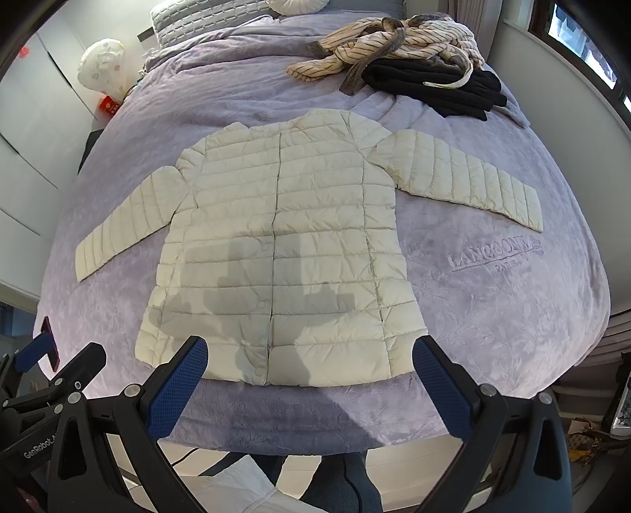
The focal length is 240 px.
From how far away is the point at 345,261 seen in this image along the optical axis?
321 millimetres

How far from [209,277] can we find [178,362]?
0.262 meters

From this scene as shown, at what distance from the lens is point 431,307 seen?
29.9 cm

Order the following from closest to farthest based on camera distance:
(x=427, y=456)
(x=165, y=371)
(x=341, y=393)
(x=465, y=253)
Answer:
(x=165, y=371) → (x=341, y=393) → (x=465, y=253) → (x=427, y=456)

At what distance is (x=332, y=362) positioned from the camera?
0.843ft

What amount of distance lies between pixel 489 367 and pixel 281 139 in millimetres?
521

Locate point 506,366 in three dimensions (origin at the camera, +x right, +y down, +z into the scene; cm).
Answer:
(27.0, 13.4, 23.3)

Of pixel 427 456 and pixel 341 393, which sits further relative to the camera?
pixel 427 456

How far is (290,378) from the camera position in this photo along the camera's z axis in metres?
0.258

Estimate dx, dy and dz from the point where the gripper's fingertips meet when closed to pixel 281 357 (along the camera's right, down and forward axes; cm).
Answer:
(-3.4, 6.6, 14.0)

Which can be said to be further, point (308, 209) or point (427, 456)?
point (427, 456)

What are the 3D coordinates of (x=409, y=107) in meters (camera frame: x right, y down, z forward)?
(0.233, -0.379, 0.445)

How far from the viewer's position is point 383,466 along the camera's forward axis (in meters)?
0.694

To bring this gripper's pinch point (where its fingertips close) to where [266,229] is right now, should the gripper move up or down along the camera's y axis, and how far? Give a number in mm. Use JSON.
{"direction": "up", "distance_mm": 94}

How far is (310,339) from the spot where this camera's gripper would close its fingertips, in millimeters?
152

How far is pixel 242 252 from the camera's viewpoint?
34.3 cm

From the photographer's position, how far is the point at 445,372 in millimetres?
77

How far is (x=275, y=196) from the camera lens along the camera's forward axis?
37.9 cm

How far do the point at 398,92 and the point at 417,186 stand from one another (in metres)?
0.330

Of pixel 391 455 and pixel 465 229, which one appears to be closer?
pixel 465 229

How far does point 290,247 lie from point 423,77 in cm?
57.7

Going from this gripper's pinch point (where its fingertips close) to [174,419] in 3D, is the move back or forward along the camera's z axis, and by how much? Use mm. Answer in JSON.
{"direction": "back", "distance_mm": 56}

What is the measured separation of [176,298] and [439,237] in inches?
16.09

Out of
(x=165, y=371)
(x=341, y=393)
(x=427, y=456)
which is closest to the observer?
(x=165, y=371)

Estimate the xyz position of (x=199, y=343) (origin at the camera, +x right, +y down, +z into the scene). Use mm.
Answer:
(-52, 35, 103)

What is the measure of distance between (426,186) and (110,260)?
2.158 feet

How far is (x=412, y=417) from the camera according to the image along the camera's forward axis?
238 millimetres
